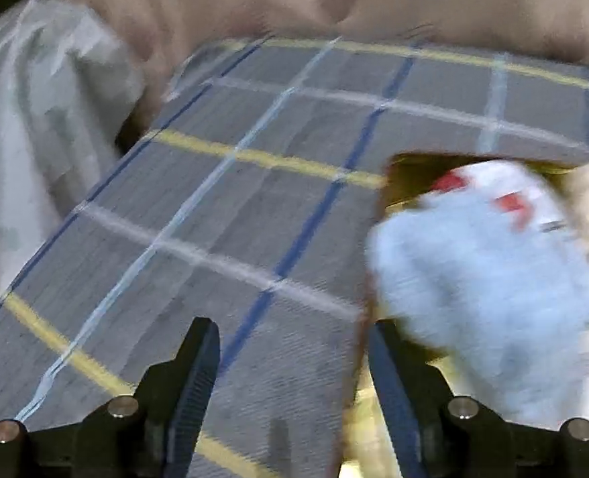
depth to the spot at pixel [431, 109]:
0.357 m.
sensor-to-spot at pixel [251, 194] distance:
0.324 m.
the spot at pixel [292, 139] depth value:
0.360 m.
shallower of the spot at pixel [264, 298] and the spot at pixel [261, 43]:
The spot at pixel [264, 298].
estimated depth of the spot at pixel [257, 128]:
0.380 m.
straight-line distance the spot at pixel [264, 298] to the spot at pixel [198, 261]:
0.061 m.
